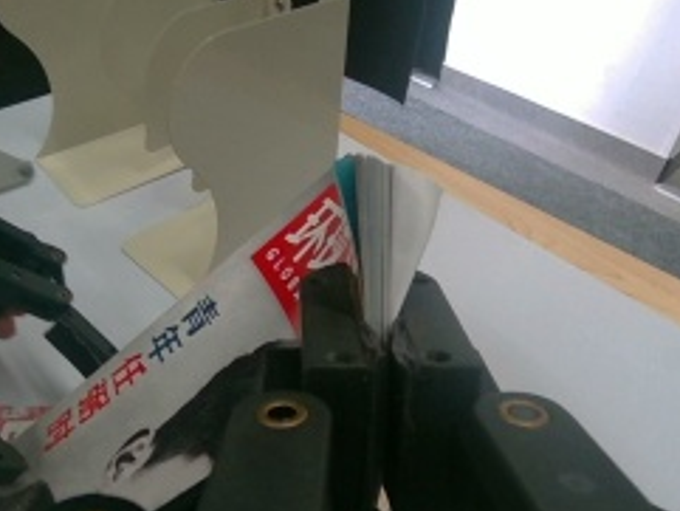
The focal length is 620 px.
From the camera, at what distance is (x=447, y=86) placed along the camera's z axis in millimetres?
2109

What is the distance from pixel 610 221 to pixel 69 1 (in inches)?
57.78

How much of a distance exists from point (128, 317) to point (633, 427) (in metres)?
0.309

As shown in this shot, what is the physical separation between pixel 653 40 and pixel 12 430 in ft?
5.691

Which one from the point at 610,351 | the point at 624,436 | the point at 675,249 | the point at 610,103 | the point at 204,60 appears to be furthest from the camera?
the point at 610,103

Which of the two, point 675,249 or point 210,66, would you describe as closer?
point 210,66

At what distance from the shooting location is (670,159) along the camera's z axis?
1720mm

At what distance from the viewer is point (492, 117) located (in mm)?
1988

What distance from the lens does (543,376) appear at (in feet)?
1.225

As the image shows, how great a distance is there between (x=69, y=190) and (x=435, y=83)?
5.921 ft

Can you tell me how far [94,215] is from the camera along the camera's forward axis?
1.522 ft

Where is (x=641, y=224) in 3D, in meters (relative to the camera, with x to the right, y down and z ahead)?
(0.773, -0.078, 1.615)

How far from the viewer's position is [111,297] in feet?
1.304

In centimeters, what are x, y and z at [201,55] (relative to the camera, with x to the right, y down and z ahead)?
(-6.9, -9.9, 30.4)

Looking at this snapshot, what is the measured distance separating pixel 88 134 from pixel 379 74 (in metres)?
1.209

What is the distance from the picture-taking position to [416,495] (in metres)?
0.080

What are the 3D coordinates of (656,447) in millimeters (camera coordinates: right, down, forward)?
(174, 106, 341)

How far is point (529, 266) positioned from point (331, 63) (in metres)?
0.204

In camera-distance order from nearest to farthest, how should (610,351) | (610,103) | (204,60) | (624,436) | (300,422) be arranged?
(300,422)
(204,60)
(624,436)
(610,351)
(610,103)

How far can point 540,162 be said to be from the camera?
5.943 feet

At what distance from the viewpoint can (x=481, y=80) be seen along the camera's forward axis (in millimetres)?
2009

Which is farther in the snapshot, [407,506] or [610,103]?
[610,103]

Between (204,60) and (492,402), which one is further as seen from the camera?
(204,60)
